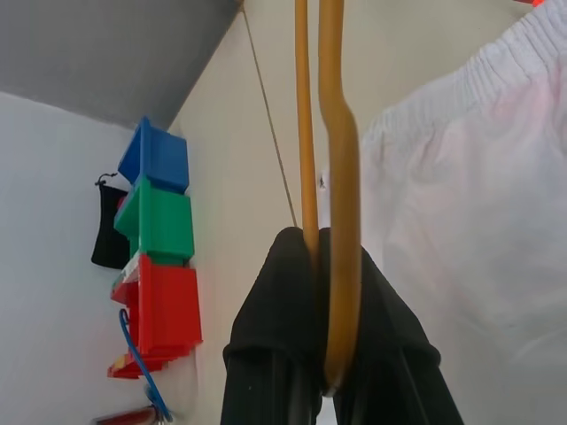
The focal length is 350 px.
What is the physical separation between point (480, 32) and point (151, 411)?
0.578 metres

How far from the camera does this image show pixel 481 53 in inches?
7.68

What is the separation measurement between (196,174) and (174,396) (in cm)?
32.4

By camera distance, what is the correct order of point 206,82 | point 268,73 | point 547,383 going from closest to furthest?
1. point 547,383
2. point 268,73
3. point 206,82

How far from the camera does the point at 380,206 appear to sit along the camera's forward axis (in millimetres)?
228

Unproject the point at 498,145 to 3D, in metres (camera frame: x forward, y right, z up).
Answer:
(0.173, 0.107, 0.035)

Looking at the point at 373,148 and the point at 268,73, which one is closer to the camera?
the point at 373,148

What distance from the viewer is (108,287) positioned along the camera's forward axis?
0.605 metres

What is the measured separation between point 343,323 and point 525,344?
0.131 metres

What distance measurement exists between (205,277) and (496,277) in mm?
372

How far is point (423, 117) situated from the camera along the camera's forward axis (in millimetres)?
219

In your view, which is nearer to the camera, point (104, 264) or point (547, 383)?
point (547, 383)

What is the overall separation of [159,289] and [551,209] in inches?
16.42

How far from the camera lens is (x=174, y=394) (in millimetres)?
477

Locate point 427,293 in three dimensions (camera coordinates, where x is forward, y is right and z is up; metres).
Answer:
(0.185, 0.077, -0.042)

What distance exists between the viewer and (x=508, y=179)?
166 millimetres

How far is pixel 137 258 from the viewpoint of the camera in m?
0.459

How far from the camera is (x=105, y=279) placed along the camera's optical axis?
0.609m

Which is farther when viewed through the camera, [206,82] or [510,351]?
[206,82]

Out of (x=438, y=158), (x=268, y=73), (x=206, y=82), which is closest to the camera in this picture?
(x=438, y=158)

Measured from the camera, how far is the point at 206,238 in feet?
1.598

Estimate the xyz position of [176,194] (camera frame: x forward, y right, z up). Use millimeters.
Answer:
(548, -166, 31)

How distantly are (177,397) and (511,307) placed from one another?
449mm
